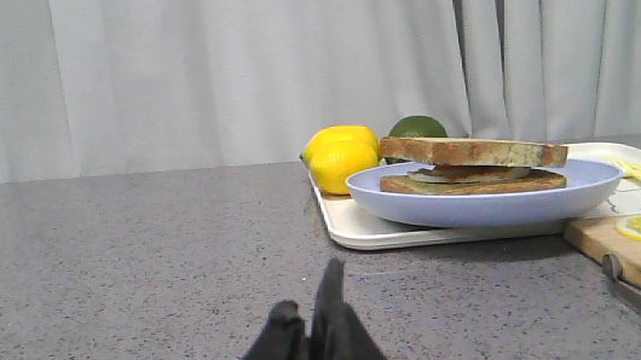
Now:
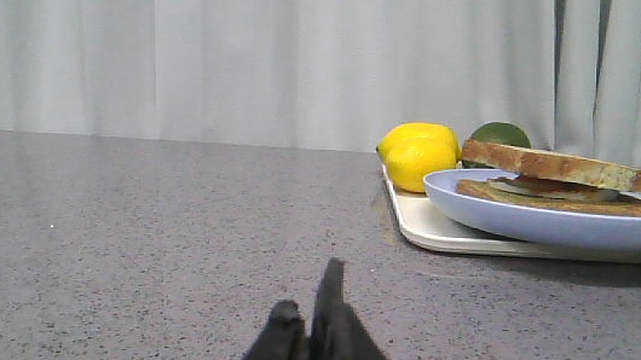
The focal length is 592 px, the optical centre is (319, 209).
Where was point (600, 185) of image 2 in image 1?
[510, 164]
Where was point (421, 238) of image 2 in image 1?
[350, 240]
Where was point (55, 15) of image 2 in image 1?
out of view
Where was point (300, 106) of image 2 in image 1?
[221, 125]
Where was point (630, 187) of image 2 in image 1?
[538, 162]
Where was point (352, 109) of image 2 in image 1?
[273, 120]
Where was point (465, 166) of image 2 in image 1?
[387, 162]
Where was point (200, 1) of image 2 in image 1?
[102, 32]
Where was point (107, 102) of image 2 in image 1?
[19, 146]
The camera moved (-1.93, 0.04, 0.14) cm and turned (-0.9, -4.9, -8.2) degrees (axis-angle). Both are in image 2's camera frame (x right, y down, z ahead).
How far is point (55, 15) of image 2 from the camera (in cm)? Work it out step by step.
In image 1: out of view, so can't triangulate
Depth by eye ≈ 73.7 cm
